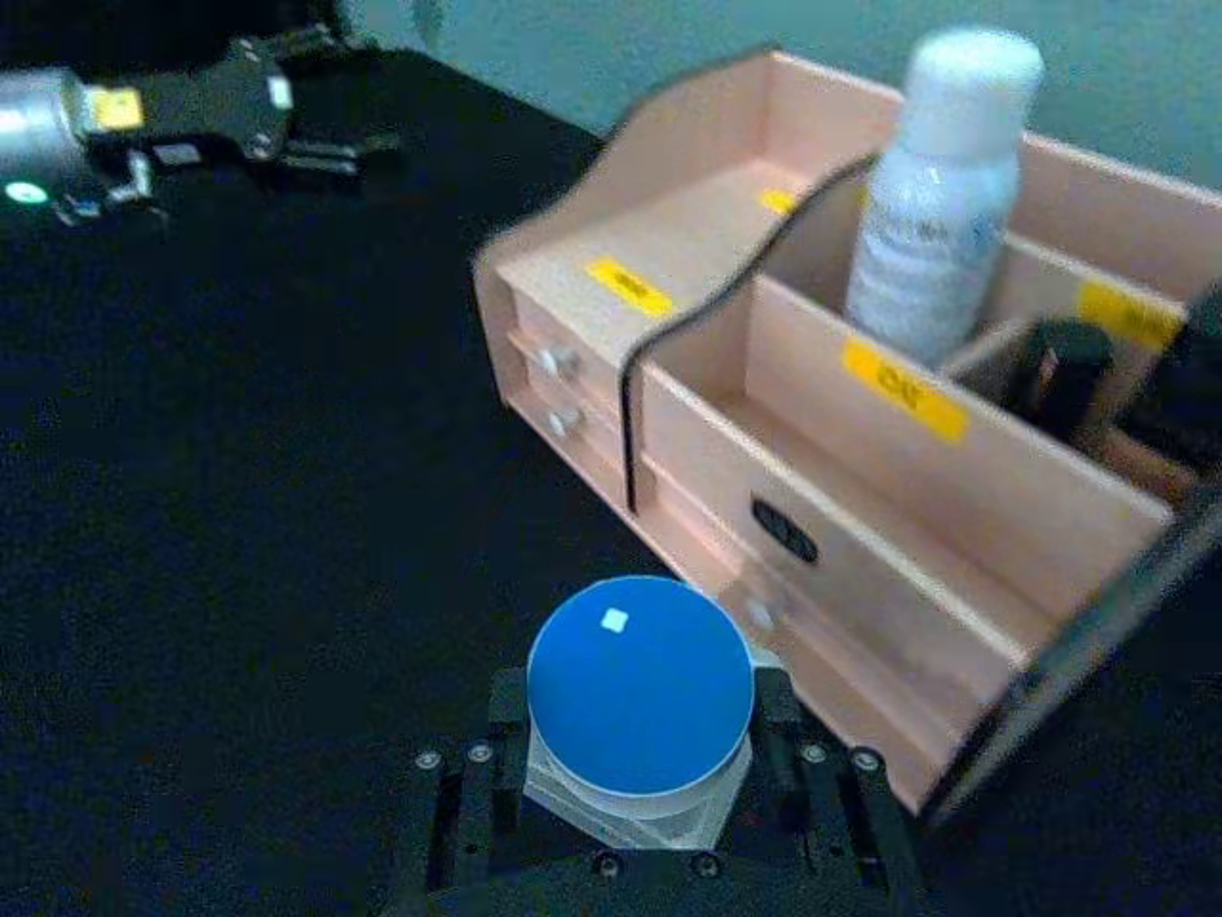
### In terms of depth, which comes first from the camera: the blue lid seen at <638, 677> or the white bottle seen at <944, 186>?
the blue lid

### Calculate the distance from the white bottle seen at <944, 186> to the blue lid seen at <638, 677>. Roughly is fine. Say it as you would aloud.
seven inches

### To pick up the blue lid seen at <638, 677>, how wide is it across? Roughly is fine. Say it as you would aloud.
two inches

